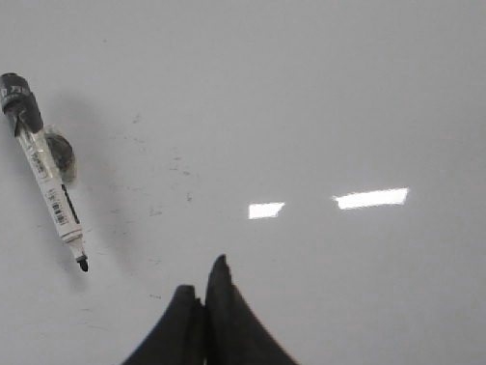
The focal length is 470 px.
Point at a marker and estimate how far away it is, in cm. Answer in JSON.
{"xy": [18, 101], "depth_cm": 28.8}
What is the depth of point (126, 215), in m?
0.312
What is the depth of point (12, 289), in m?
0.309
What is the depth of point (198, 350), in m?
0.099
